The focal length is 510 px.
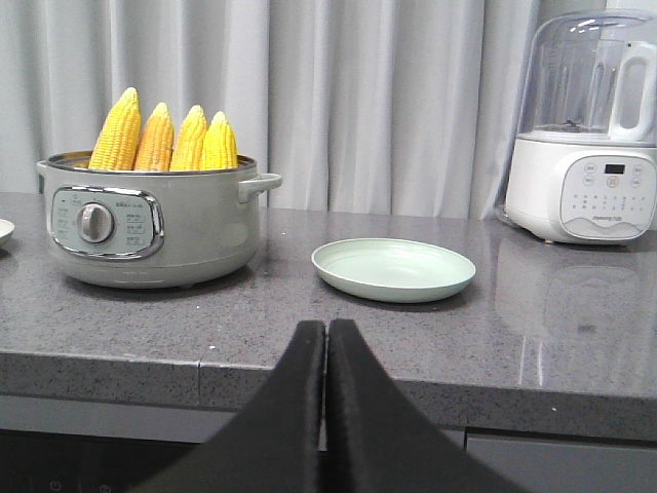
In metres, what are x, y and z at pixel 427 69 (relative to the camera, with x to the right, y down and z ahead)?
(0.189, -0.309, 0.971)

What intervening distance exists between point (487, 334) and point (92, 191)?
0.41 metres

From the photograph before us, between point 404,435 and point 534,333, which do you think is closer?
point 404,435

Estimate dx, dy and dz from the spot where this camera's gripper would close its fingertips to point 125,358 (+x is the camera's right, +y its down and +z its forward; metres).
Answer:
(-0.166, 0.075, 0.305)

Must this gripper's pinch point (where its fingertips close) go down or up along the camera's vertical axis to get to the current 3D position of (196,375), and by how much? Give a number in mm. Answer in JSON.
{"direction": "down", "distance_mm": 88}

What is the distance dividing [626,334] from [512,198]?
0.43 metres

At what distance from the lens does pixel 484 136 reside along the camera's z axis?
99.1cm

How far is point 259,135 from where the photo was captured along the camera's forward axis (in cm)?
100.0

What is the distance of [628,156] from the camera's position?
0.78 meters

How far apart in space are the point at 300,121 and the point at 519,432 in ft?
2.38

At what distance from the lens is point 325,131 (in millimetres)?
991

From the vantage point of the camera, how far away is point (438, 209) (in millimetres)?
1025

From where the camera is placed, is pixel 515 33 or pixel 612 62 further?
pixel 515 33

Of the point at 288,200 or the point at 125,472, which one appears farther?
the point at 288,200

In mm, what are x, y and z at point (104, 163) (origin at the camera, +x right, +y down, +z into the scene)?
(-272, -83, 628)

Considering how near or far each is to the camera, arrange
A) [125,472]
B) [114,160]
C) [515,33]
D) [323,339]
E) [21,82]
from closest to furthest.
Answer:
[323,339]
[125,472]
[114,160]
[515,33]
[21,82]

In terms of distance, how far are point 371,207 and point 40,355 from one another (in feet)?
2.31

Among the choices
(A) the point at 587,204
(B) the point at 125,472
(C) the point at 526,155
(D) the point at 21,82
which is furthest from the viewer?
(D) the point at 21,82

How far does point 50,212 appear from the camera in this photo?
0.54 meters

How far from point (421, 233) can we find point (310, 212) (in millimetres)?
249

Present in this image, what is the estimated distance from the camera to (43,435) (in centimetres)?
46.4

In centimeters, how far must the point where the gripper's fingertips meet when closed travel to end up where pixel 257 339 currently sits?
36.0

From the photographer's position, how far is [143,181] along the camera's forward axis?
0.51m

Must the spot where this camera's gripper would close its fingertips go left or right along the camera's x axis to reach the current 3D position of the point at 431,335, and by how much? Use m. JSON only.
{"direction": "right", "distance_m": 0.099}

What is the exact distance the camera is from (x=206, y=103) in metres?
1.01

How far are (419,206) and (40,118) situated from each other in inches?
31.12

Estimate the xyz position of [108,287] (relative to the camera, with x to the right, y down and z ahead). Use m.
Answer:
(-0.244, 0.061, 0.574)
